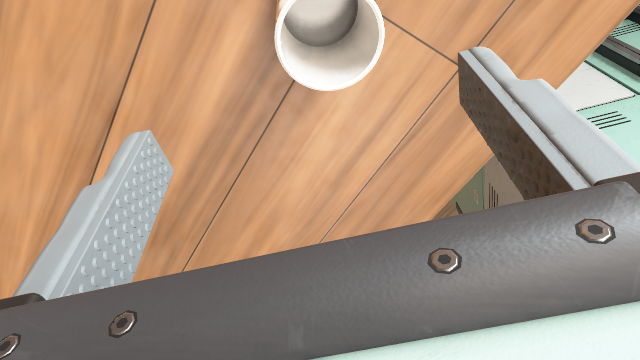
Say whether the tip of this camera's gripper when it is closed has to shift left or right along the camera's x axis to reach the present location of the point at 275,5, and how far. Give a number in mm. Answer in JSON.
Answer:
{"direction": "left", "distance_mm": 34}

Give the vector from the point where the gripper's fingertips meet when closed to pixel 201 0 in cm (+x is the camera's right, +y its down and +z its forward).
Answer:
(-9.7, -13.3, 21.0)

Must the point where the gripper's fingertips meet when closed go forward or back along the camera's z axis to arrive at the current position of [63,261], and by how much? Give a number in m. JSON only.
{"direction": "back", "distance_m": 0.049}

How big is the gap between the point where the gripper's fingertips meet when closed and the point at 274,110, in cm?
28.6

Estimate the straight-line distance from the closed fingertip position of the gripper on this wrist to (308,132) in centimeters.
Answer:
29.9

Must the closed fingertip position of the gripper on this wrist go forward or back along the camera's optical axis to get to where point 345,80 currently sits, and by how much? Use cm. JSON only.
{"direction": "forward", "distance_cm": 17.4}

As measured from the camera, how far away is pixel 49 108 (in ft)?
1.335

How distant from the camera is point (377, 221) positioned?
1.763 ft

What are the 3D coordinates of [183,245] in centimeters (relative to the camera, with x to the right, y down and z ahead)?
(-17.6, 8.4, 53.3)

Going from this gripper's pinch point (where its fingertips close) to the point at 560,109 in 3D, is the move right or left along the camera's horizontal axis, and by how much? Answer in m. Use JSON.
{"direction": "right", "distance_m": 0.064}

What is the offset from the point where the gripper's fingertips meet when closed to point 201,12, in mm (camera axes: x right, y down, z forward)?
(-99, -125, 215)

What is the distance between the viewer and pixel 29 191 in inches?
18.22

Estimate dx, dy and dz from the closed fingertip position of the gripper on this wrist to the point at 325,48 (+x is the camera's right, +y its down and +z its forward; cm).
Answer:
(1.1, -9.8, 23.3)

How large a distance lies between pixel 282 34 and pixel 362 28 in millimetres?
69

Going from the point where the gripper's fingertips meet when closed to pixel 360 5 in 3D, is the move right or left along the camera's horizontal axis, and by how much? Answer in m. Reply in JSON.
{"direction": "right", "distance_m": 0.040}

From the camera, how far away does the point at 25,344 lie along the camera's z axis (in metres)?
0.067

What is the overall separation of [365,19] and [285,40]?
0.068 metres

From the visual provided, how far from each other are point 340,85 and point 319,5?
0.093 m

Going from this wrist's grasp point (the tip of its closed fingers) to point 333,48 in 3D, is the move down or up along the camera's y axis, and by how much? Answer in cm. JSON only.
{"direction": "up", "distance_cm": 9.7}

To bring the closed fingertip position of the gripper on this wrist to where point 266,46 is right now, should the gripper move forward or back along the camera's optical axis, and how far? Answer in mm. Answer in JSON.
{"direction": "forward", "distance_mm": 238}
